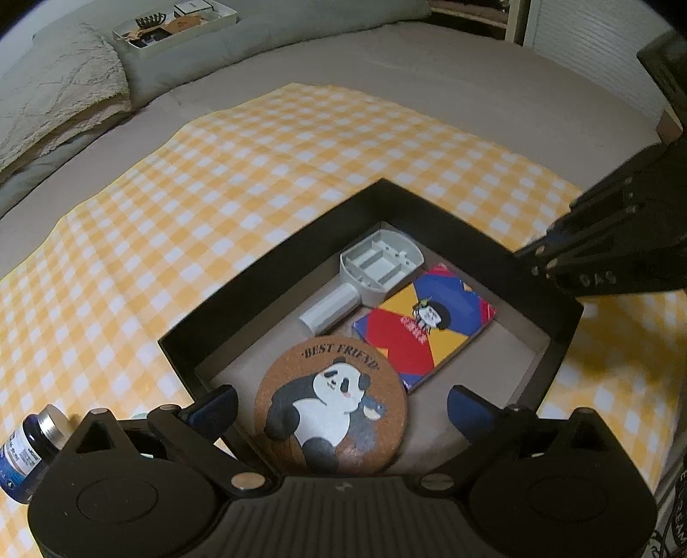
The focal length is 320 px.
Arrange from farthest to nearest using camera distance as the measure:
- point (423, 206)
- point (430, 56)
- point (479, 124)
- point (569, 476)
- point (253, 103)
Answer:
point (430, 56)
point (253, 103)
point (479, 124)
point (423, 206)
point (569, 476)

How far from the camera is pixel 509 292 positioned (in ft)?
0.690

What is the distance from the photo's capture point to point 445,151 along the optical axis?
0.368m

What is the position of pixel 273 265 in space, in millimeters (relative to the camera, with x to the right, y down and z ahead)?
(-46, -32, 208)

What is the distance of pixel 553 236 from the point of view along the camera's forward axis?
155mm

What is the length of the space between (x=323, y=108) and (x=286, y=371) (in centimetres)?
45.6

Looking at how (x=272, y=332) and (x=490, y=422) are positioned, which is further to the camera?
(x=272, y=332)

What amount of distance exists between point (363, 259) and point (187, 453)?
0.200 metres

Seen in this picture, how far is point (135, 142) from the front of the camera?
1.486 feet

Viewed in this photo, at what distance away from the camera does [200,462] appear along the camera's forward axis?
6.7cm

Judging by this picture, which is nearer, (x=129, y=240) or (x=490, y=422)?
(x=490, y=422)

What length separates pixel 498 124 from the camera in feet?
1.392

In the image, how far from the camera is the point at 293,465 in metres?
0.159

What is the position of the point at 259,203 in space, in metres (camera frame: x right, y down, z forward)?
(-0.087, -0.117, 0.318)

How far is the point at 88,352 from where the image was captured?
0.233 metres

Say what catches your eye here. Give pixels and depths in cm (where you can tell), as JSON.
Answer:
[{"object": "silver cap", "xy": [55, 426]}, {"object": "black box", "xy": [449, 219], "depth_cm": 21.5}, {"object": "colourful card pack", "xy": [424, 326], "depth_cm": 21.4}, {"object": "white tray", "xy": [171, 21]}, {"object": "round cork panda coaster", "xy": [330, 407], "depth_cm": 17.2}]

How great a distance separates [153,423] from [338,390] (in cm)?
11.1

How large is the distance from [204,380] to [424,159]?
1.131 ft
